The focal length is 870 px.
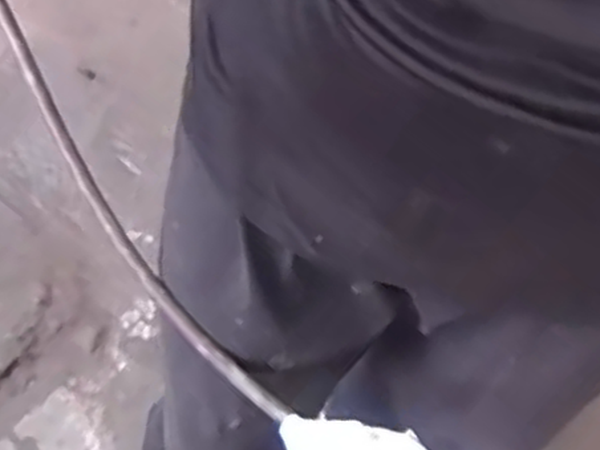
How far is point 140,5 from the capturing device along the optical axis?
1565 mm

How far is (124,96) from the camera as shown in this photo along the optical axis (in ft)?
4.868

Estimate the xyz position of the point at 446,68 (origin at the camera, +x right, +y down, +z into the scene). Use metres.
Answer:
(0.050, -0.054, 0.307)

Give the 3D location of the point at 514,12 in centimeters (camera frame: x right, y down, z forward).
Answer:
(6.4, -6.4, 27.0)

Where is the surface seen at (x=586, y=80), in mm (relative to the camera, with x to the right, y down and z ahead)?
(90, -46, 286)

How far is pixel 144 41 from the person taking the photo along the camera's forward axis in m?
1.528

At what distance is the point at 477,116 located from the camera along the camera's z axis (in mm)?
323

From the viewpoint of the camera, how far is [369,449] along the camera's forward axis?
1.858ft

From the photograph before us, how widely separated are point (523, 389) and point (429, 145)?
1.073 ft

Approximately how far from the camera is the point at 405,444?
1.856 feet

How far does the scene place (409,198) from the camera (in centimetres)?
40.0

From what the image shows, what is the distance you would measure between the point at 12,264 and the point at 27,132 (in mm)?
263

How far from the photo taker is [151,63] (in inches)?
59.59

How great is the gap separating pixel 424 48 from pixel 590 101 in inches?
2.25

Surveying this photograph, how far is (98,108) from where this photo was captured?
4.790 feet

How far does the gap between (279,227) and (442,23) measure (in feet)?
0.867
